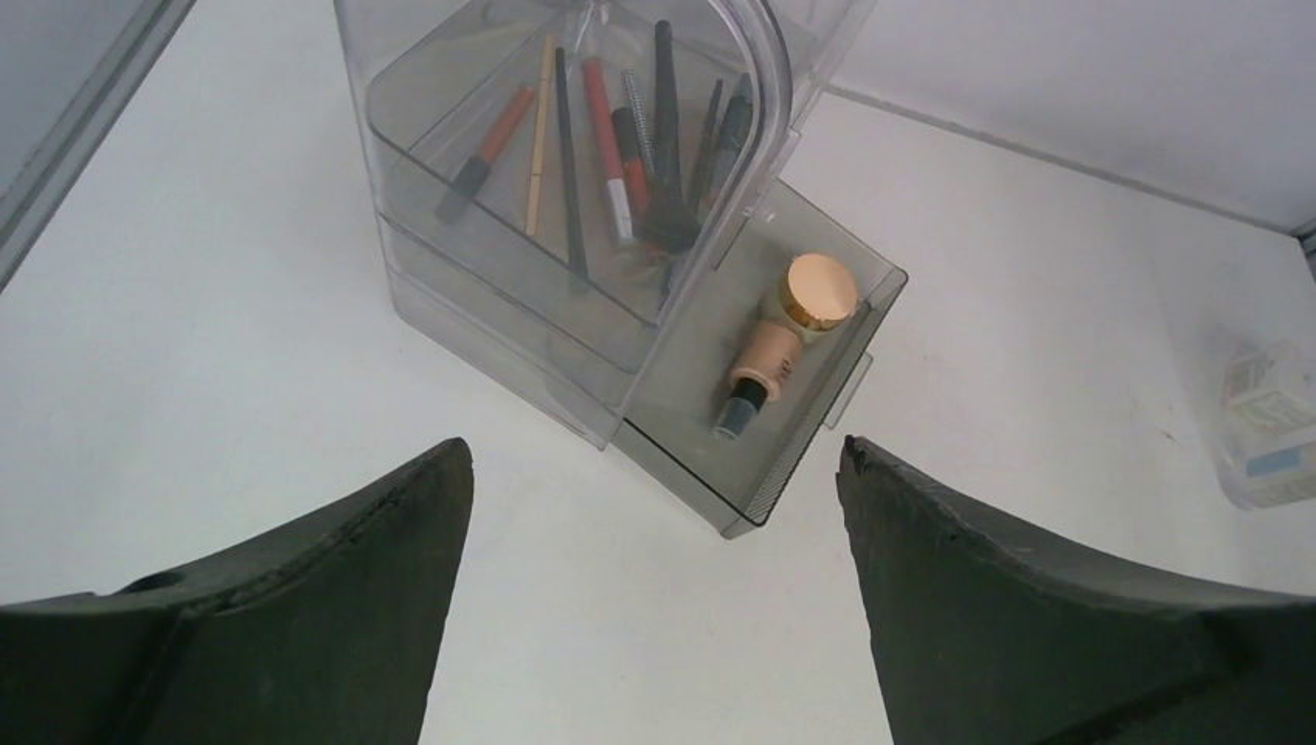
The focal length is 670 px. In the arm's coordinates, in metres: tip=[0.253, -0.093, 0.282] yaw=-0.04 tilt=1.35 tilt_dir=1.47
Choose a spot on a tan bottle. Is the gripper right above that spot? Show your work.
Tan bottle: at (806, 306)
Spot straight below the gripper: (532, 608)
Error right in the image ≈ 0.168 m
Error up in the image ≈ 0.199 m
Image right, in the arm's axes = (cos(yaw), sin(yaw)) = (cos(-0.04), sin(-0.04)) = (0.999, -0.040)
Image up, in the arm's axes = (-sin(yaw), cos(yaw)) = (0.040, 0.999)
Move = error right × image right + error up × image up = 0.168 × (0.999, -0.040) + 0.199 × (0.040, 0.999) = (0.176, 0.192) m
Target = tip + move = (0.253, -0.093) + (0.176, 0.192) = (0.429, 0.099) m
Distance to move = √(0.176² + 0.192²) = 0.260 m
Lined up (within 0.02 m)? 0.260 ≥ 0.02, so no
